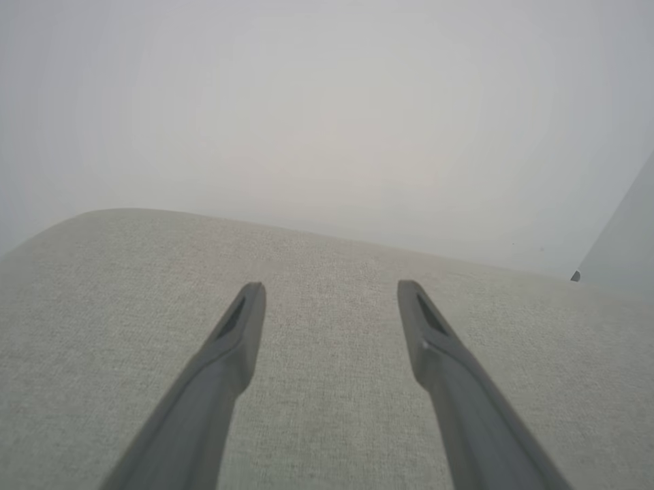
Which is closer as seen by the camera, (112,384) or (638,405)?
(112,384)

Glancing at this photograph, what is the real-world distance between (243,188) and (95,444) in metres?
0.53

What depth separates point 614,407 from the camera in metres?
0.24

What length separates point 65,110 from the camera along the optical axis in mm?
604

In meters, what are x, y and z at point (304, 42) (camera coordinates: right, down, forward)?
(-0.035, -0.315, 0.530)

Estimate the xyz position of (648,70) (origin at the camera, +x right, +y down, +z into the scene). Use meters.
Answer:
(0.527, -0.288, 0.516)

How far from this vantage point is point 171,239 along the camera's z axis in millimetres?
371

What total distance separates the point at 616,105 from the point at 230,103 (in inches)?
25.81

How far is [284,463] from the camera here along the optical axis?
0.18m

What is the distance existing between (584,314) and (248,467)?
37.5cm

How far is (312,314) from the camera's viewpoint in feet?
0.92

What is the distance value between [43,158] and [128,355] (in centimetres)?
64.4

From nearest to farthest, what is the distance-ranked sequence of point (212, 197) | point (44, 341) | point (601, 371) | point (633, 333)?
point (44, 341)
point (601, 371)
point (633, 333)
point (212, 197)

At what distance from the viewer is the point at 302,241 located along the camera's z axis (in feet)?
1.34

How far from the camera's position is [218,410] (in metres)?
0.07

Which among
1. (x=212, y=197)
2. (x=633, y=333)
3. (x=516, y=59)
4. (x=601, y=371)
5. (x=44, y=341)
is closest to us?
(x=44, y=341)

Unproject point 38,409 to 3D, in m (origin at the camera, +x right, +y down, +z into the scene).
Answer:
(-0.166, 0.094, 0.186)

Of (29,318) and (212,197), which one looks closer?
(29,318)

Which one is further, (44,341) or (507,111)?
(507,111)

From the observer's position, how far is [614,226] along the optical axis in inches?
27.55

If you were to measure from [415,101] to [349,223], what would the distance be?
0.25m

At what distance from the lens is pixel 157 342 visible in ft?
0.78

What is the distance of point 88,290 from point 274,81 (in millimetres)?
431
